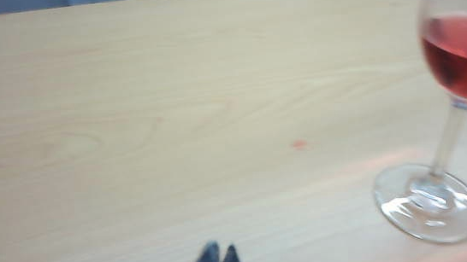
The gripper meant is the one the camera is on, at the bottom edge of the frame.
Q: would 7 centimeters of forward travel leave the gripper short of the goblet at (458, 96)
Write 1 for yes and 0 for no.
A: 1
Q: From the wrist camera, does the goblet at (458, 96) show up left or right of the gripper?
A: Right, as far as I can tell.
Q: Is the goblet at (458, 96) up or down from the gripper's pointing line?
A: It's down in the gripper's frame.
